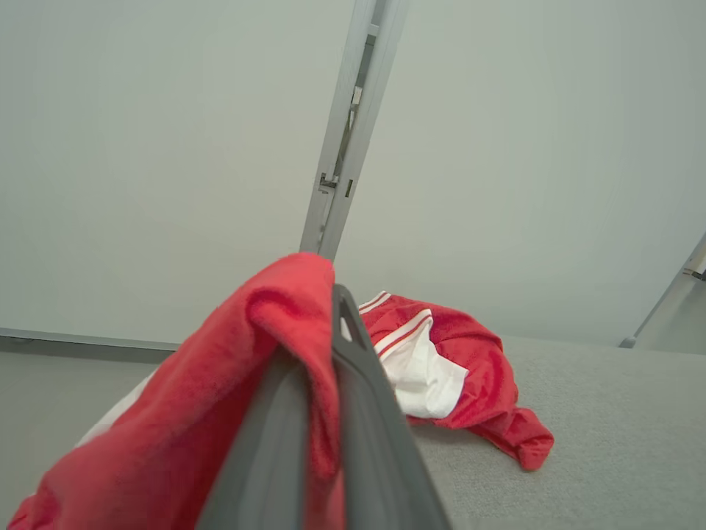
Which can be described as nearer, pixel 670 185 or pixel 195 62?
pixel 195 62

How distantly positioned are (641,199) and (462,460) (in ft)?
2.863

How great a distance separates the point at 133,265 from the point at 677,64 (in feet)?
3.821

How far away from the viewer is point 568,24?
2.230 feet

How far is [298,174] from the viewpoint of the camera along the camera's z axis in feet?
2.195

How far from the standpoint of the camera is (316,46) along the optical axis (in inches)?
23.01

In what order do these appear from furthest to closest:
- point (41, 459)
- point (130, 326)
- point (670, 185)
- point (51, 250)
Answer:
point (670, 185)
point (130, 326)
point (51, 250)
point (41, 459)

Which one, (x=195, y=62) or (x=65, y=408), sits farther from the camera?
(x=65, y=408)

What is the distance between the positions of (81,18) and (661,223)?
4.199 ft

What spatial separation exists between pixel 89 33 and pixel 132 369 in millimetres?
642

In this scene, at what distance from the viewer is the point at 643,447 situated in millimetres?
418

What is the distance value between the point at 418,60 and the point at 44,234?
0.734 meters

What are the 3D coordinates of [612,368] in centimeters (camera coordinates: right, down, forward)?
(38.5, 15.4, 57.5)

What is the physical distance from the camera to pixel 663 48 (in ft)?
2.457

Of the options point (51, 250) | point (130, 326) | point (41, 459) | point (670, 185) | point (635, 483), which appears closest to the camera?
point (635, 483)

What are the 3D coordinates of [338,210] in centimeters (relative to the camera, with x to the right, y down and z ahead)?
(-2.9, -10.9, 72.4)

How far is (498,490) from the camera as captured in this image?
12.58 inches

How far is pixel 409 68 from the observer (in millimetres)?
641

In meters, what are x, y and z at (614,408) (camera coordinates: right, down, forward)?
(0.322, 0.178, 0.475)

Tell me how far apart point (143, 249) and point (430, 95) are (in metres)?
0.606

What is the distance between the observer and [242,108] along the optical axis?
1.945ft

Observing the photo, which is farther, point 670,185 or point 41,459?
point 670,185

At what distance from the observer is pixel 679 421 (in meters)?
0.485
